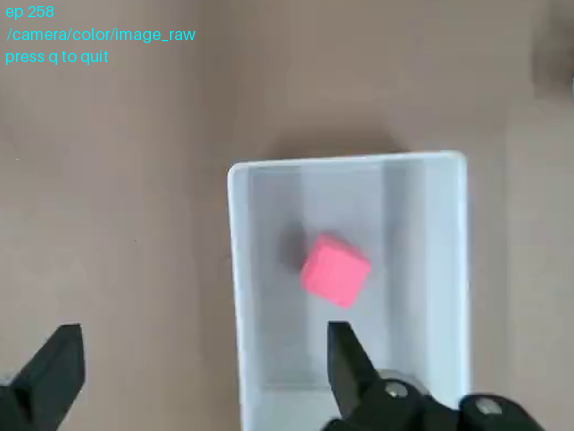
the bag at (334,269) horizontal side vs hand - Right
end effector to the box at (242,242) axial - 32.3 cm
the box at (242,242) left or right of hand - Right
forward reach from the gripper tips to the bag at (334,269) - 31.9 cm
